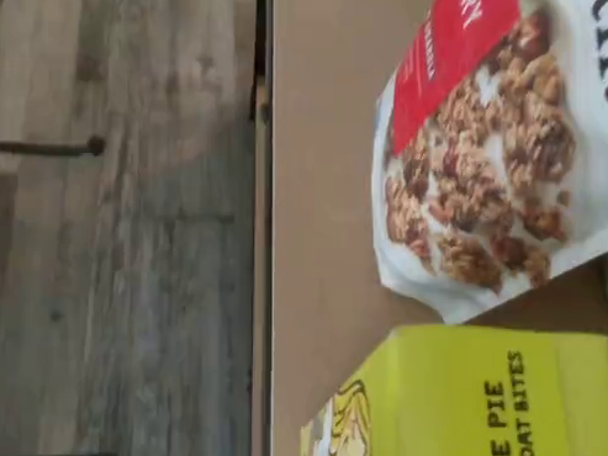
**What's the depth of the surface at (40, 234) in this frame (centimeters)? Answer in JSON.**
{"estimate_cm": 109.9}

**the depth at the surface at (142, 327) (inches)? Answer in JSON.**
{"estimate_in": 41.5}

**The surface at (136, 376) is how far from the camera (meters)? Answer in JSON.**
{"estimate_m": 1.024}

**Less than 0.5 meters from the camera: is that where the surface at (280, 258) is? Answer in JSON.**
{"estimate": true}

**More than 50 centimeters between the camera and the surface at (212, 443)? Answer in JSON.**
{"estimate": true}

